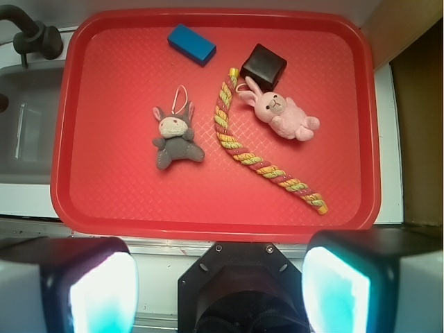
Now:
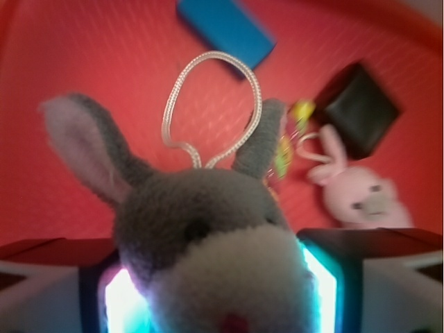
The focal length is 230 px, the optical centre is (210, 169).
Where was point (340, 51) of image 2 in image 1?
[253, 44]
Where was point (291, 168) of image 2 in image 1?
[237, 104]
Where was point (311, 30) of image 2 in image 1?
[235, 37]
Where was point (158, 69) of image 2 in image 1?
[162, 68]
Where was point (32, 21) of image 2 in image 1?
[100, 55]
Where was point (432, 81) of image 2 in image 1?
[318, 46]
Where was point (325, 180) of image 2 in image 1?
[253, 102]
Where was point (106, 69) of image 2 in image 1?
[138, 71]
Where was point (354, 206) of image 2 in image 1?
[266, 108]
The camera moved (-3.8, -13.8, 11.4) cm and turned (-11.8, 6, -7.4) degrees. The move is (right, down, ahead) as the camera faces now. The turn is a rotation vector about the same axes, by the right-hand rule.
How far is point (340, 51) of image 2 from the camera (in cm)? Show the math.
In image 1: (253, 44)
Lens distortion: too large to triangulate
Estimated depth ≈ 15.4 cm
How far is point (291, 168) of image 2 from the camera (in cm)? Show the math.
In image 1: (237, 104)
Lens distortion: small
With the camera's turn undone = (237, 104) rotated by (11.8, -6, 7.4) degrees = (226, 53)
Disparity in y = 53 - 168 = -115 px
Pixels from centre = 53 - 169 = -116 px
Depth = (focal length * move down - pixels from centre * move ahead) / disparity = (230 * (-13.8) - (-116) * 11.4) / (-115) = (-3174 - (-1322.4)) / (-115) = -1851.6 / (-115) = 16.1 cm
